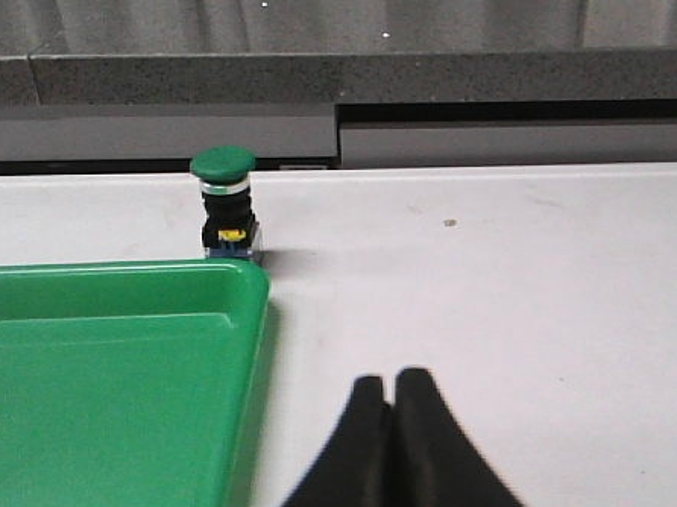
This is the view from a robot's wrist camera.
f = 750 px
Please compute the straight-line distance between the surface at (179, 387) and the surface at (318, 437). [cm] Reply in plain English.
~8.0 cm
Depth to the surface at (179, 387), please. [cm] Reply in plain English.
I'd estimate 38.4 cm.
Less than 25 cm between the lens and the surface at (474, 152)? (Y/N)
N.
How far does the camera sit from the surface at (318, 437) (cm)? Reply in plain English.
Its depth is about 34.9 cm.
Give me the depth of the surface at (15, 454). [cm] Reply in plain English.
It's roughly 35.1 cm from the lens.
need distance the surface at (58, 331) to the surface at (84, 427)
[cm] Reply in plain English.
Looks like 8.4 cm.
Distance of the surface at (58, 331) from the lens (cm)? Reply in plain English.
Looks like 42.9 cm.
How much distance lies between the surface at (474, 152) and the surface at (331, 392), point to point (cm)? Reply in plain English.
29.2 cm
